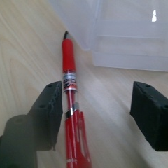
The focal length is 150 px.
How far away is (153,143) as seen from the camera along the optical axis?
0.243 feet

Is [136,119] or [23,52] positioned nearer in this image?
[136,119]

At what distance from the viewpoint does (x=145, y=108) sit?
81 mm

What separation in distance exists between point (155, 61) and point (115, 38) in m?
0.05

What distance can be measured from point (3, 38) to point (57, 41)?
6.7 cm

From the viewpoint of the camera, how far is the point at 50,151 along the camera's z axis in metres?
0.11

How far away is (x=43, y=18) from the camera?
19.0 centimetres

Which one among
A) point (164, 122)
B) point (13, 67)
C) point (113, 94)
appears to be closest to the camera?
point (164, 122)

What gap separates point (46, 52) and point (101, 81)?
0.07 m

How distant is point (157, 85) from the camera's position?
129 millimetres

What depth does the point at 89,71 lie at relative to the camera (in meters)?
0.14

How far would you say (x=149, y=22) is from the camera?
16.9cm

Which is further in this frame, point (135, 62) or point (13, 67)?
point (13, 67)

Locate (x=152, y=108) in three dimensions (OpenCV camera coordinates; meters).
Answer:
(0.034, 0.012, 0.074)

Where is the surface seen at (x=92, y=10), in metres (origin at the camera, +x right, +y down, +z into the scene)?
(0.010, -0.090, 0.185)

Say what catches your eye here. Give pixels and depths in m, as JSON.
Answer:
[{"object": "pen", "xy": [71, 87], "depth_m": 0.127}, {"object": "case", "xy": [132, 31], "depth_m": 0.163}]

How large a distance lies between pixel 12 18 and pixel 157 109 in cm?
20.4

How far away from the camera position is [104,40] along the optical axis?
0.16 metres
